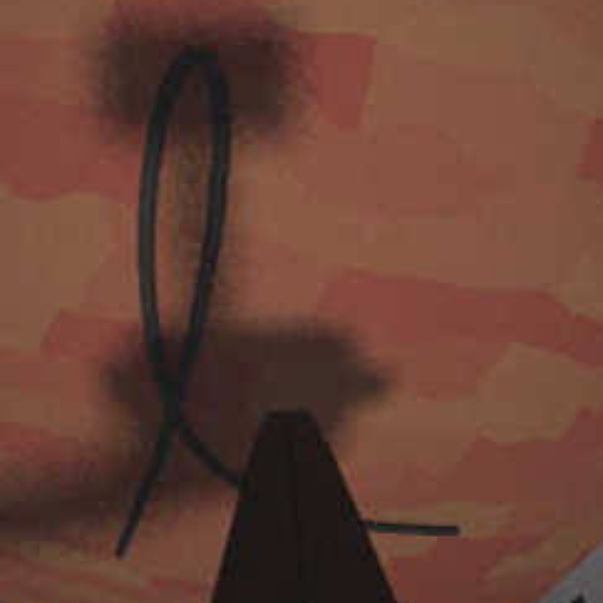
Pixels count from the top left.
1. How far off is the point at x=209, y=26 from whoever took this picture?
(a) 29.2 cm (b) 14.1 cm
b
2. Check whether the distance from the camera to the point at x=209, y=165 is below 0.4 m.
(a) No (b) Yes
b
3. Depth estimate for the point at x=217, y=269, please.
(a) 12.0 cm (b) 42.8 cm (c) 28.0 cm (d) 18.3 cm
d
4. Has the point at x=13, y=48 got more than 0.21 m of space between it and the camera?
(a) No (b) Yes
a
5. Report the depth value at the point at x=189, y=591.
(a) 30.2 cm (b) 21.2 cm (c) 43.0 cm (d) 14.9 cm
a
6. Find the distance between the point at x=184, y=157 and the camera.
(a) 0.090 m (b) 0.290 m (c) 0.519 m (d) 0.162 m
d
